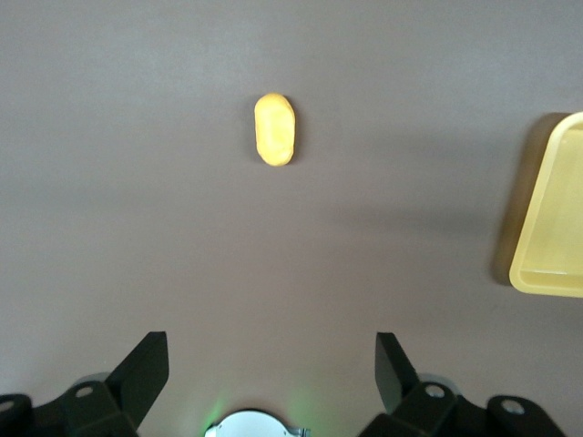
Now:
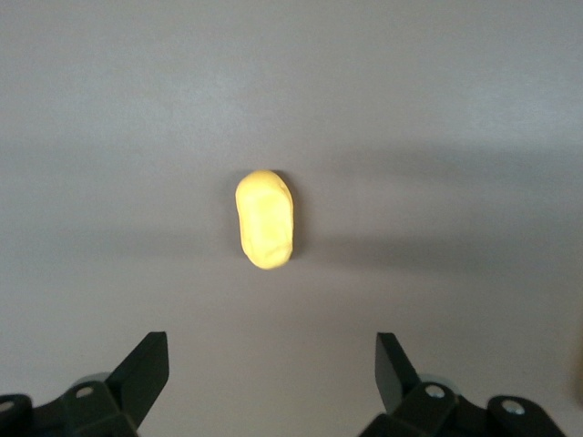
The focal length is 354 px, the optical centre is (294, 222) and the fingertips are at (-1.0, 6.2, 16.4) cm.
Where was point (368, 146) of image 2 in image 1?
[351, 79]
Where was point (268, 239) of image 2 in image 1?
[277, 142]
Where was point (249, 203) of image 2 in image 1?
[264, 115]
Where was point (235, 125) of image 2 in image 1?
[254, 59]
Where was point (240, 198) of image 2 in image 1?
[258, 111]
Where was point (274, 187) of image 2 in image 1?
[283, 104]
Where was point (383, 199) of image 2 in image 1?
[360, 119]
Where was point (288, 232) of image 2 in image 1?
[291, 139]
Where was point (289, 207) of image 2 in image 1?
[293, 120]
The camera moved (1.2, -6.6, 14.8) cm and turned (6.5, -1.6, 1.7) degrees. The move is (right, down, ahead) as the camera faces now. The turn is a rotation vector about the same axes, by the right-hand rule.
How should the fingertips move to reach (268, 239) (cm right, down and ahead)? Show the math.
Same point in image 1: (277, 142)
Lens distortion: small
Corrected for the turn = (277, 142) rotated by (-6.5, 1.6, -1.7) degrees = (285, 184)
Shift in y = 184 - 239 = -55 px
Pixels from centre = 184 - 222 = -38 px
Depth = (focal length · move down - pixels from centre · move ahead) / shift = (354 · (-6.6) - (-38) · 14.8) / (-55) = (-2336.4 - (-562.4)) / (-55) = -1774 / (-55) = 32.3 cm
Right of the camera = (x - centre x) · depth / focal length = (268 - 294) · 32.3 / 354 = -2.4 cm
Down from the camera = (y - centre y) · depth / focal length = (239 - 222) · 32.3 / 354 = 1.6 cm
From the fingertips = (right, down, depth) - fingertips = (-2.4, 1.6, 32.3) - (-1.0, 6.2, 16.4) = (-1.4, -4.6, 15.9) cm
Between the fingers? no
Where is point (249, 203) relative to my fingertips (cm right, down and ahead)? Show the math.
Same point in image 1: (264, 115)
Lens distortion: small
Corrected for the turn = (264, 115) rotated by (-6.5, 1.6, -1.7) degrees = (272, 158)
Shift in y = 158 - 203 = -45 px
Pixels from centre = 158 - 222 = -64 px
Depth = (focal length · move down - pixels from centre · move ahead) / shift = (354 · (-6.6) - (-64) · 14.8) / (-45) = (-2336.4 - (-947.2)) / (-45) = -1389.2 / (-45) = 30.9 cm
Right of the camera = (x - centre x) · depth / focal length = (249 - 294) · 30.9 / 354 = -3.9 cm
Down from the camera = (y - centre y) · depth / focal length = (203 - 222) · 30.9 / 354 = -1.7 cm
From the fingertips = (right, down, depth) - fingertips = (-3.9, -1.7, 30.9) - (-1.0, 6.2, 16.4) = (-2.9, -7.9, 14.5) cm
Between the fingers? no
